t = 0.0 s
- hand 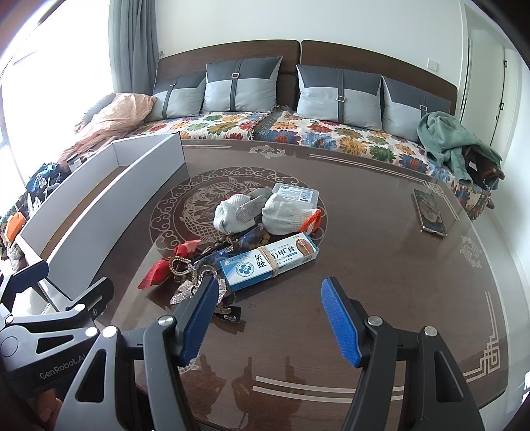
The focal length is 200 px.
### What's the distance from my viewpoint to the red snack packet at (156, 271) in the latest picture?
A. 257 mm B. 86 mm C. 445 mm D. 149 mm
A

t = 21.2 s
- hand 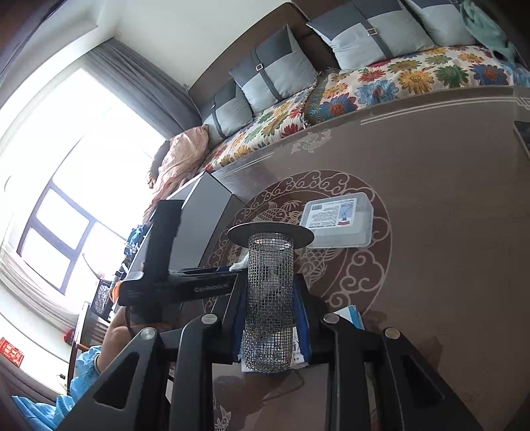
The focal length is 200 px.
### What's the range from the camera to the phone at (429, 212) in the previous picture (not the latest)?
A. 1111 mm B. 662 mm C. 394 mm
C

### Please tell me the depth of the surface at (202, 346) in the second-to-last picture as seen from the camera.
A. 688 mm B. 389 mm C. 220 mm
C

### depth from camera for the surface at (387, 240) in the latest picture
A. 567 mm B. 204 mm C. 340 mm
B

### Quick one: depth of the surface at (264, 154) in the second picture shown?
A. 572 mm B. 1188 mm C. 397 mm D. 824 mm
A

